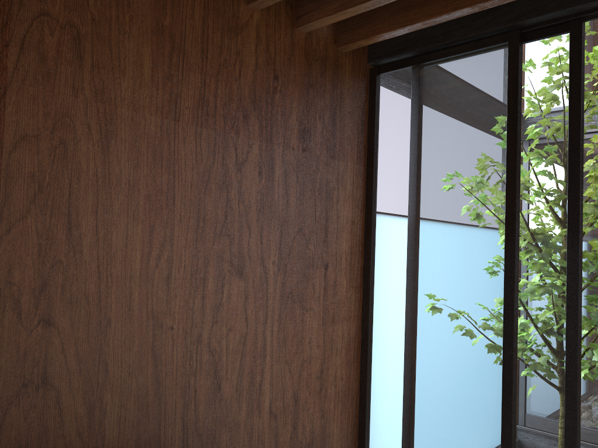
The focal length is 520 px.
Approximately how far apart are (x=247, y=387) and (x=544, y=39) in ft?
6.15

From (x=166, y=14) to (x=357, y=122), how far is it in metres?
1.11

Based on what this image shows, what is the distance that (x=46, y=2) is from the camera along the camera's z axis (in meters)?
1.52

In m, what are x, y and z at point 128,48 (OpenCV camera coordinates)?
(-0.59, -0.59, 1.71)

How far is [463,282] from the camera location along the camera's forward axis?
2.28 m

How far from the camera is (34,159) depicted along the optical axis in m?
1.49

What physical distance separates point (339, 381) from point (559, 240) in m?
1.18

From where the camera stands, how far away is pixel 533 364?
210cm

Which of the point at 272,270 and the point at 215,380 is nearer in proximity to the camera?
the point at 215,380

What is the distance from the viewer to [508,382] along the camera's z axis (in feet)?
6.89

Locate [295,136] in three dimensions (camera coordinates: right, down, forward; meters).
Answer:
(-0.05, -0.40, 2.28)

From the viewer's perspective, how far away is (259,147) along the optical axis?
212cm

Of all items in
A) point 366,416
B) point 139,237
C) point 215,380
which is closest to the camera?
point 139,237

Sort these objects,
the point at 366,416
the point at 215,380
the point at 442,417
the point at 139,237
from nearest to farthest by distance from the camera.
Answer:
1. the point at 139,237
2. the point at 215,380
3. the point at 442,417
4. the point at 366,416

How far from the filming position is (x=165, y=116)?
1805 millimetres

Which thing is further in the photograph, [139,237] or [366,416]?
[366,416]

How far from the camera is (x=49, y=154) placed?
1.52m

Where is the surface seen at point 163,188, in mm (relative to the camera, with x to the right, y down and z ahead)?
(-501, -135, 1797)

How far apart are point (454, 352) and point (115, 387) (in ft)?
4.63

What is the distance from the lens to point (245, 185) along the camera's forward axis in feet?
6.79

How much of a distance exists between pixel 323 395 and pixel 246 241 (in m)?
0.86

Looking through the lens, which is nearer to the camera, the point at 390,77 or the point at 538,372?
the point at 538,372

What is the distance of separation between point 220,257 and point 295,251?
0.41m
